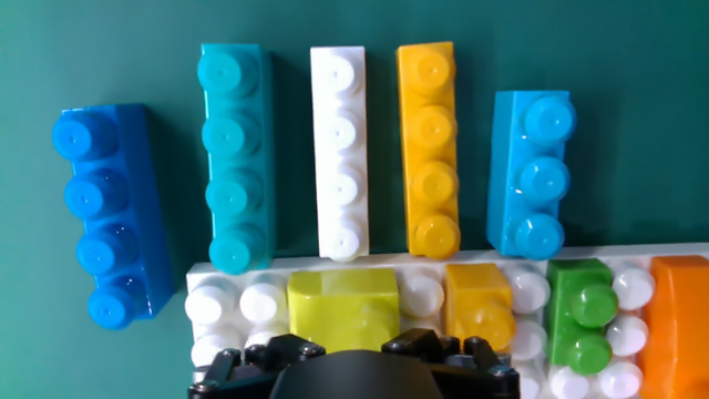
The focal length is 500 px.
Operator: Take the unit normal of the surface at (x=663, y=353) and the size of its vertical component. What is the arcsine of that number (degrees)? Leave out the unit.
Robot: 7
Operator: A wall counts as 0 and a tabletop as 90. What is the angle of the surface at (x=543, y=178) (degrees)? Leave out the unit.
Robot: 82
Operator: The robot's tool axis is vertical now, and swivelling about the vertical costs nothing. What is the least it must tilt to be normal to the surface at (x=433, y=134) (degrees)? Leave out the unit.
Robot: 8
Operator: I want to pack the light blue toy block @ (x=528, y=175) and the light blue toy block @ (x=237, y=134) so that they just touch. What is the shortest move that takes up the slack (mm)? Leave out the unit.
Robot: 130
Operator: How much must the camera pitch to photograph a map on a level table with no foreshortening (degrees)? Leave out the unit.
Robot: 11
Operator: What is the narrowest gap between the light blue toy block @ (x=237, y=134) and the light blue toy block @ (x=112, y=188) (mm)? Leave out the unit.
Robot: 45
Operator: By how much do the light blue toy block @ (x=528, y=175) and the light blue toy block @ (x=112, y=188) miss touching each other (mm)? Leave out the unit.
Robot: 203
